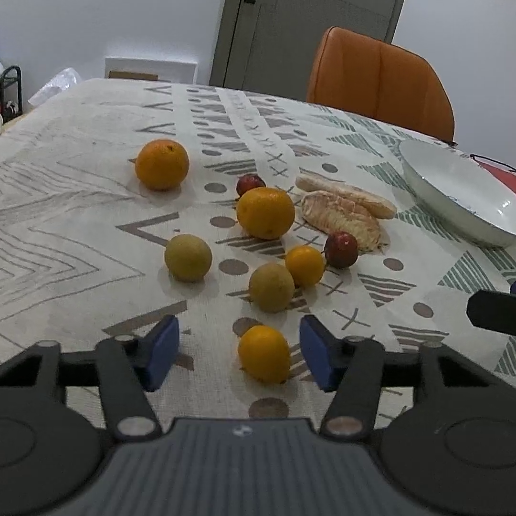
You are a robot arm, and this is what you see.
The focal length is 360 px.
I need the width of the round brownish-green fruit seen at <272, 286>. No need to be exact.

The round brownish-green fruit seen at <272, 286>: about 26 millimetres.

Teleop here, how wide is the dropped fruit seen at <187, 254> so I can set the jaws? No need to be exact.

I'd estimate 29 millimetres.

Please estimate how far the round brownish-green fruit seen at <272, 286> lies from the white plate seen at <447, 181>. No need to be exact.

Straight line: 342 millimetres.

The white plate seen at <447, 181> or the round brownish-green fruit seen at <272, 286>: which one is farther away from the camera?

The white plate is further away.

